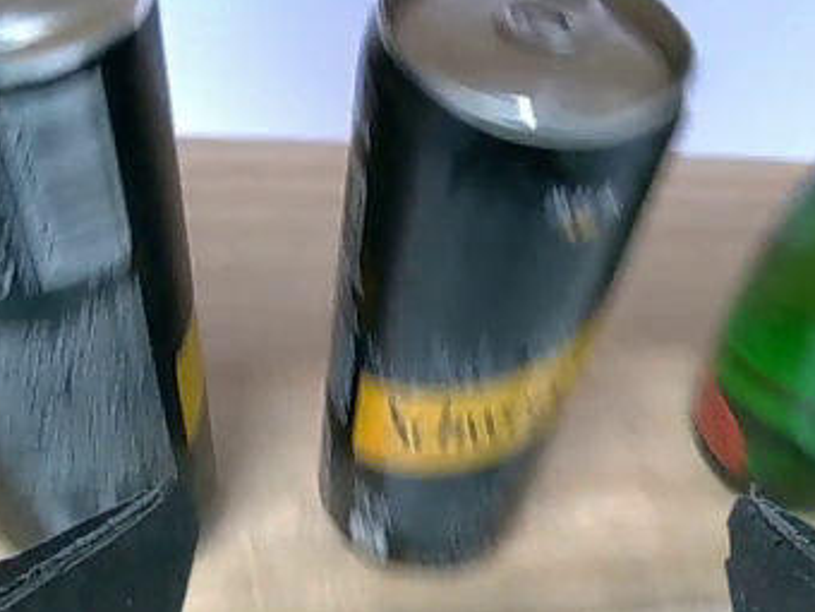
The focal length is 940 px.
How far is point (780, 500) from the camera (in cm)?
27.8
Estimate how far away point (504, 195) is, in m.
0.149
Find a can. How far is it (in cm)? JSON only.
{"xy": [523, 70], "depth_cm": 14.7}
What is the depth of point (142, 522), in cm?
12.8
